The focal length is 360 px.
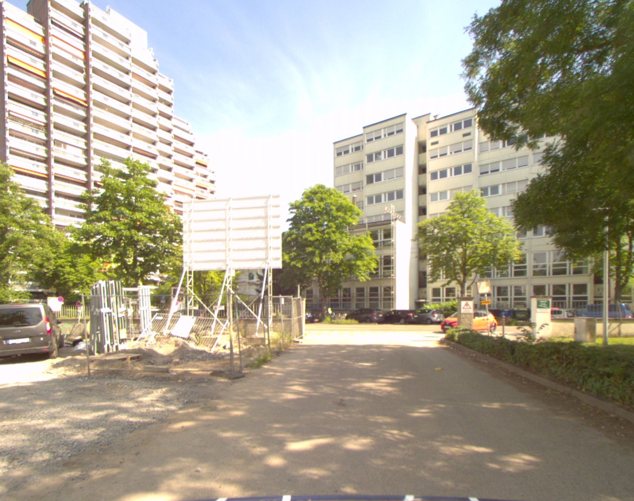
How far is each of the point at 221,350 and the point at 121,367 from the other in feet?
16.4

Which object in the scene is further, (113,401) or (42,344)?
(42,344)

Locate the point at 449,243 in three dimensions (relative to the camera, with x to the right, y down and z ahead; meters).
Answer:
(13.33, -0.44, 39.21)

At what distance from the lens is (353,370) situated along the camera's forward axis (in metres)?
9.45

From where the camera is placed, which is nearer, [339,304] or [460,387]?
[460,387]

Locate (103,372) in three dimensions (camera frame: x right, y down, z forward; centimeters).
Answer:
(-537, 303, 834)

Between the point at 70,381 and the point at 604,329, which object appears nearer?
the point at 70,381

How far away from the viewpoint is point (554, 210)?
24.2 feet

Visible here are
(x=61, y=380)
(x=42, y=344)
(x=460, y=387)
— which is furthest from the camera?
(x=42, y=344)

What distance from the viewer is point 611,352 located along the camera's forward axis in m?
11.9

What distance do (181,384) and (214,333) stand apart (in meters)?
10.2

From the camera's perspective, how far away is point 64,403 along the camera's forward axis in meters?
6.14

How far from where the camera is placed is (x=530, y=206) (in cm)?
795

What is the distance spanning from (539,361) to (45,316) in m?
13.0

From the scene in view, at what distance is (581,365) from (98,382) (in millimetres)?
9669

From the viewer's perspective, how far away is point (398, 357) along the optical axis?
1161 cm

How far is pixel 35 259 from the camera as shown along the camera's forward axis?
80.4 feet

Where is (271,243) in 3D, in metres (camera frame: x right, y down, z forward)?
(-2.25, -0.28, 17.41)

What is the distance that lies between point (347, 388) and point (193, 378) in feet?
12.0

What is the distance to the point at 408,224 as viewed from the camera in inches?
1876

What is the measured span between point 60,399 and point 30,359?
7130mm

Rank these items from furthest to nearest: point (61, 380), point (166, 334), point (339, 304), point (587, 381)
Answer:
point (339, 304) > point (166, 334) > point (61, 380) > point (587, 381)

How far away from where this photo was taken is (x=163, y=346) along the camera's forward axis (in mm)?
12052
